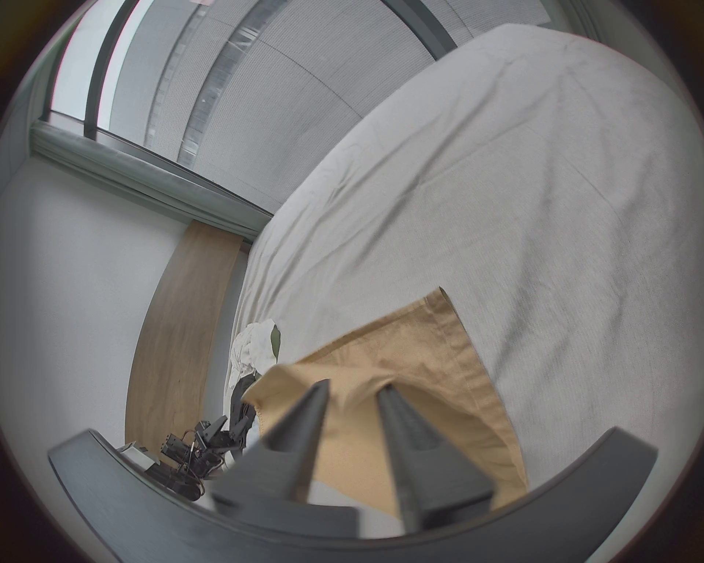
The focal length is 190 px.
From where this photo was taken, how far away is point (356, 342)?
28 centimetres
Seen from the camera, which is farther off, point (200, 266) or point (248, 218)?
point (248, 218)
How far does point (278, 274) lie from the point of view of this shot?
65 centimetres
